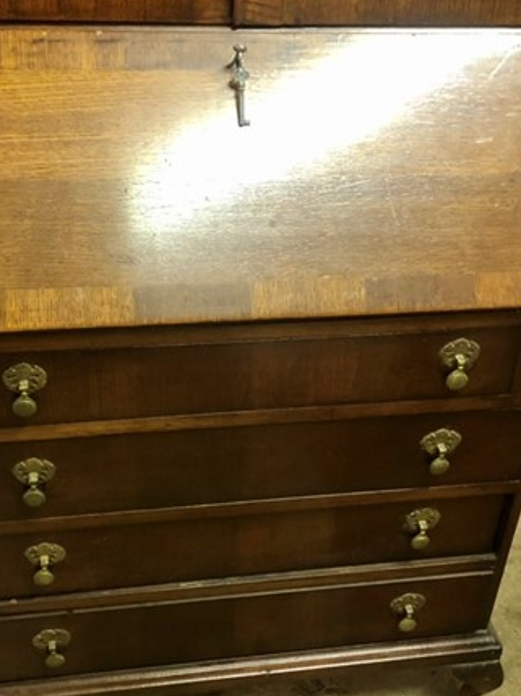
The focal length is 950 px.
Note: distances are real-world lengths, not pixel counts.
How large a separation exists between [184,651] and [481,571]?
1.49ft

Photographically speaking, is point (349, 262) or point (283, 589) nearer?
point (349, 262)

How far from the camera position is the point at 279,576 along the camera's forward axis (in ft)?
4.44

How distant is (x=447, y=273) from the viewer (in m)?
1.13

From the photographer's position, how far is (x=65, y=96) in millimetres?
1082

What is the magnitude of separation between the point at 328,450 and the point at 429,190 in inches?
13.9

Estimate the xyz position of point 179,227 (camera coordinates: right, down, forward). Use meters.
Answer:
(-0.09, -0.14, 1.08)

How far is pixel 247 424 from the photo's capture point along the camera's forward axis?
117 centimetres

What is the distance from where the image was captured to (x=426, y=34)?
3.84 feet

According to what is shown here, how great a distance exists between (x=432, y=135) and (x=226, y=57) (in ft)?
0.87

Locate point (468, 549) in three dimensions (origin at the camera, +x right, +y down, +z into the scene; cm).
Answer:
(30, 29, 140)

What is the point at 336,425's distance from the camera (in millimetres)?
1211

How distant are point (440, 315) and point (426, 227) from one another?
0.35ft

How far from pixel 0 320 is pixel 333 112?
0.46 meters

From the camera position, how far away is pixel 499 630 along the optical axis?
1.75 m

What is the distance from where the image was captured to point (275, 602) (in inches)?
54.5

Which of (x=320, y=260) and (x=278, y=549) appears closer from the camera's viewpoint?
(x=320, y=260)

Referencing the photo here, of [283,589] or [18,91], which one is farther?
[283,589]

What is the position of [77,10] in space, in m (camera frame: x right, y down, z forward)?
(-0.21, -0.39, 1.09)

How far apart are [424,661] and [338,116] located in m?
0.86

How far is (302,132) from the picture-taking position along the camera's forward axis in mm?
1133
